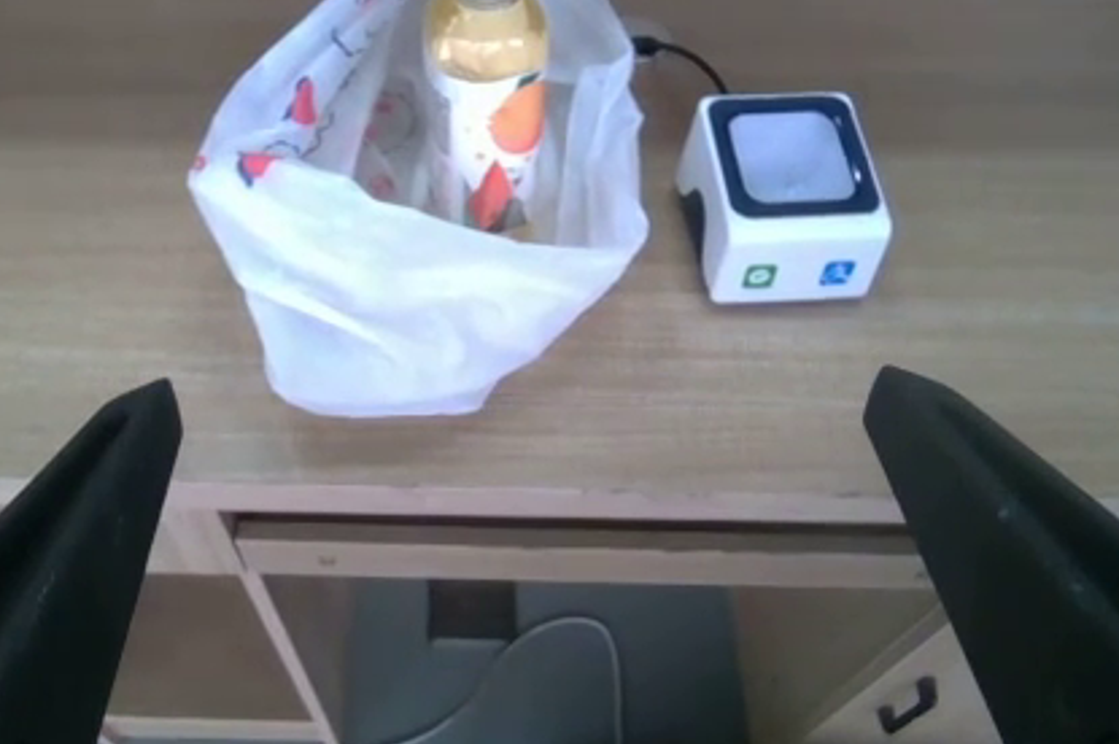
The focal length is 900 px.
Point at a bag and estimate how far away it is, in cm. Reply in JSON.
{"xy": [411, 305], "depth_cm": 43.3}
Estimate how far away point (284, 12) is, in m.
0.698
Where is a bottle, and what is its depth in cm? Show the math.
Position in the image: (486, 39)
Opposite edges: (432, 90), (543, 90)
Size in pixels = 543 - 432 = 111 px
Real size ≈ 5.8 cm
Depth = focal length * real size / size in pixels = 900 * 5.8 / 111 = 47.0 cm
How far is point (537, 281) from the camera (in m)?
0.443
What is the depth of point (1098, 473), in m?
0.468
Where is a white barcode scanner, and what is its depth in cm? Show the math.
Position in the image: (780, 195)
Opposite edges: (680, 199), (885, 199)
Size in pixels = 885 - 680 = 205 px
Real size ≈ 11.2 cm
Depth = focal length * real size / size in pixels = 900 * 11.2 / 205 = 49.2 cm
